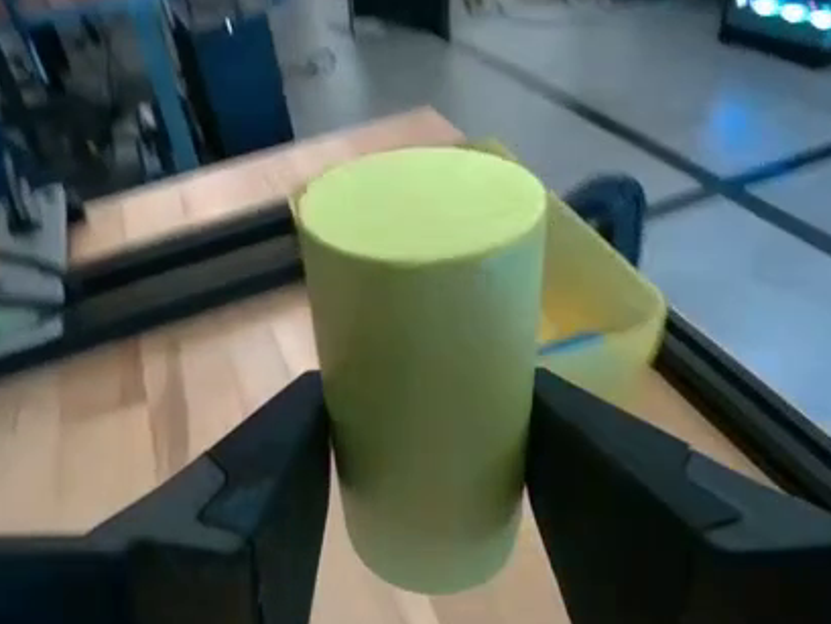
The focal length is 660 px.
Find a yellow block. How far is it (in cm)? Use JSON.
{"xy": [421, 218], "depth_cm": 7.6}
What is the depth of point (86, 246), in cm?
48.9
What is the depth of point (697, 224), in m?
1.736
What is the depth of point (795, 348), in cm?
136.4
